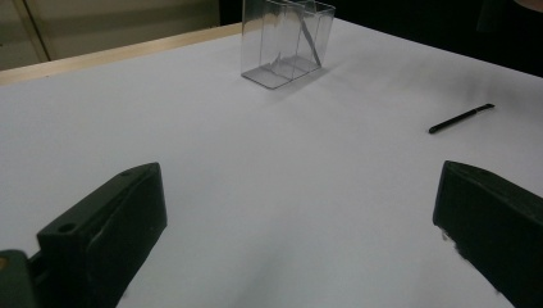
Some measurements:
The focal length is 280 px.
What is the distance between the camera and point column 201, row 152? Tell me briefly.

Point column 201, row 152 is at a depth of 251 mm.

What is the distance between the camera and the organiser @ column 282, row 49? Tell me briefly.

The organiser @ column 282, row 49 is at a depth of 326 mm.

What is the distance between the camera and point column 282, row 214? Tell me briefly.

Point column 282, row 214 is at a depth of 207 mm.

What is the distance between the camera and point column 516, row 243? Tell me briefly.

Point column 516, row 243 is at a depth of 63 mm.

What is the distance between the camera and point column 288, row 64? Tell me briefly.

Point column 288, row 64 is at a depth of 354 mm.

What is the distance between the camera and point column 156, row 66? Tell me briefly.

Point column 156, row 66 is at a depth of 372 mm.

